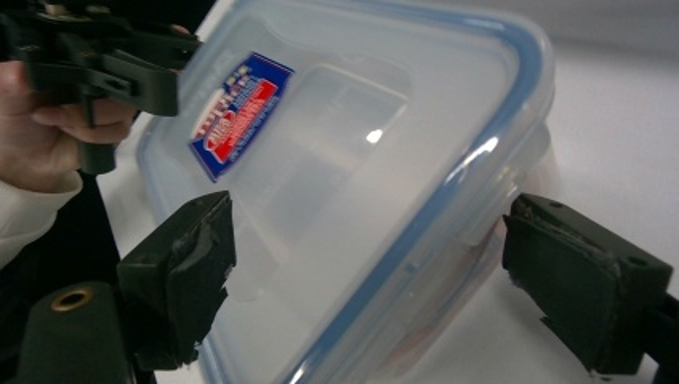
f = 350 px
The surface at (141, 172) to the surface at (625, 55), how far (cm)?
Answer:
22.6 centimeters
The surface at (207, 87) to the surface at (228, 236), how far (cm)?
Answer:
11.1 centimeters
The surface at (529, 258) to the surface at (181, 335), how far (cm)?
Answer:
7.7 centimeters
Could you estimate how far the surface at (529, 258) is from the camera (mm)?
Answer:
81 millimeters
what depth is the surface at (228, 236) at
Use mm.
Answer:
88 millimeters
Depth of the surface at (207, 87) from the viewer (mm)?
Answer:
171 millimeters
